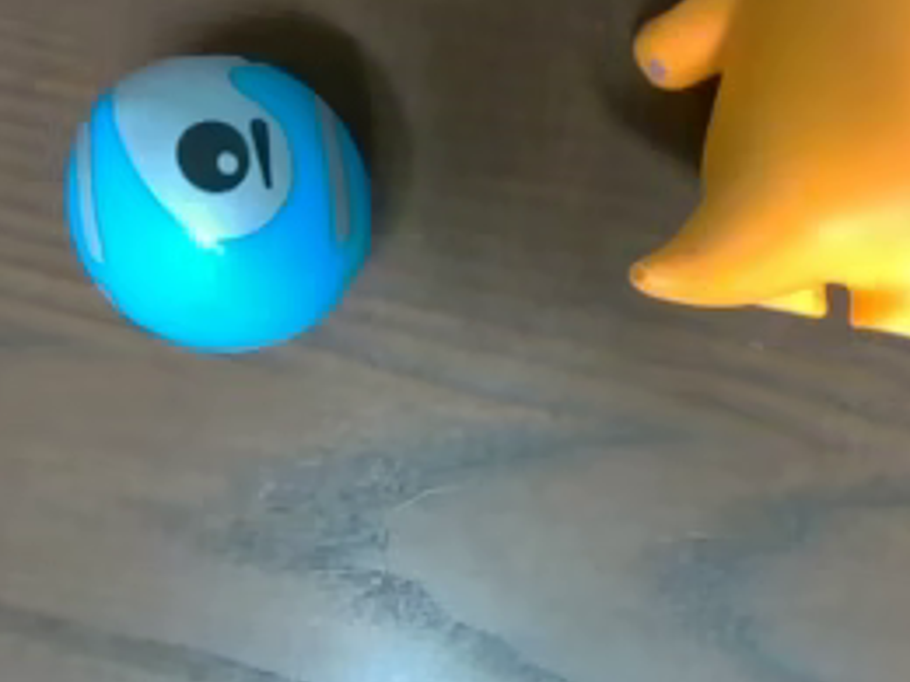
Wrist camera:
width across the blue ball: 5.6 centimetres
